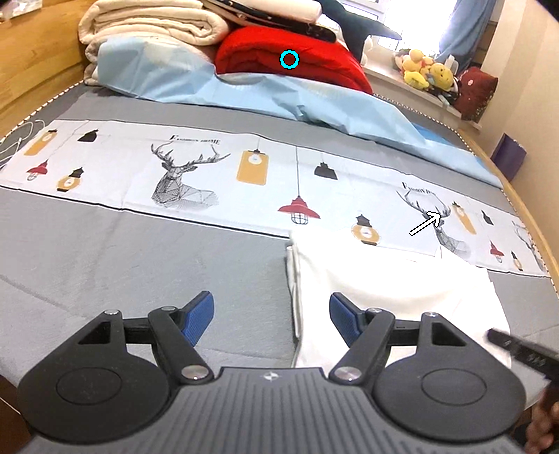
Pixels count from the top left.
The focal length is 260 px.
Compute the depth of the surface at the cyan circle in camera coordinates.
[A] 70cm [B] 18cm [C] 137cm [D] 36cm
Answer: A
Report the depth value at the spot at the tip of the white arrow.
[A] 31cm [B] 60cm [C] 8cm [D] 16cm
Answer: B
